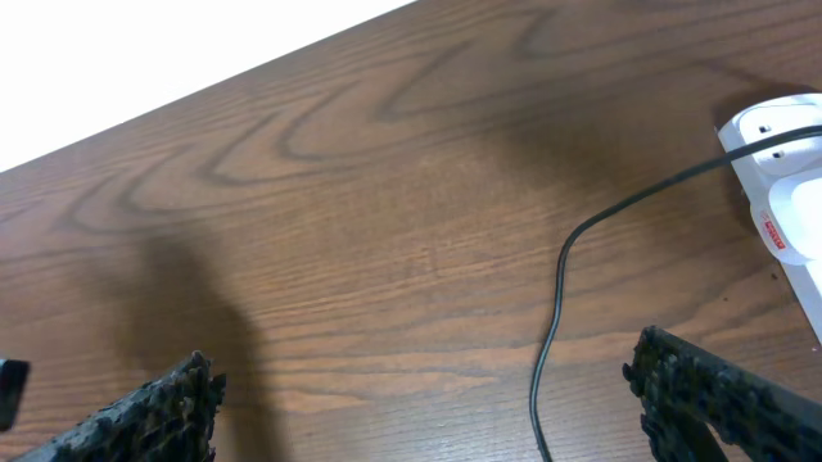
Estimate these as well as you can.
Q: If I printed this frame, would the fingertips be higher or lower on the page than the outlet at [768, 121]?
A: Lower.
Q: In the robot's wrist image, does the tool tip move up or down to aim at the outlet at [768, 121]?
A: Up.
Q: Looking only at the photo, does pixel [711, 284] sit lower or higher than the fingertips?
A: Higher.
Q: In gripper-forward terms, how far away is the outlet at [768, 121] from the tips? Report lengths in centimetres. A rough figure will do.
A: 20 cm.
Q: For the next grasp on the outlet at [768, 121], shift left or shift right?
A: Right.
